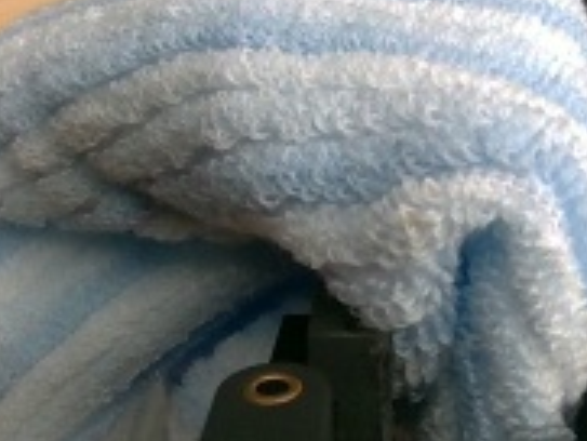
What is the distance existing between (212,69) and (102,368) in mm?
47

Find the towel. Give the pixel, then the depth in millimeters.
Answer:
[248,186], 84 millimeters

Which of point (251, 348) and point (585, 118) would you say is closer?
point (585, 118)

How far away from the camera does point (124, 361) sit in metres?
0.10

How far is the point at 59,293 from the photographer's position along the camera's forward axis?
10.4 centimetres

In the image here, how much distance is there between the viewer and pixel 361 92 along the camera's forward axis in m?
0.08

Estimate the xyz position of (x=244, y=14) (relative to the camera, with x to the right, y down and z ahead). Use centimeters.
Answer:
(-0.5, -2.4, 8.5)

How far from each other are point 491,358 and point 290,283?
35 millimetres

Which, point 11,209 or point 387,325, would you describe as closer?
point 387,325

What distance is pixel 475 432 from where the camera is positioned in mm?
79

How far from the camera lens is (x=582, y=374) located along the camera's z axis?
74 millimetres

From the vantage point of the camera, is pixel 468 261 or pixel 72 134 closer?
pixel 468 261

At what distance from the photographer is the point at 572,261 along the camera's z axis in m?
0.07

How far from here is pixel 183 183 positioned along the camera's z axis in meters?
0.09

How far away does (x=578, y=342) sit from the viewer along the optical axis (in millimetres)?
73

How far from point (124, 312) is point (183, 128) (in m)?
0.03

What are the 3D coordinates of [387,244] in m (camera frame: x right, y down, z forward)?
(0.010, 0.003, 0.076)

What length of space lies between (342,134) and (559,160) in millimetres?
24
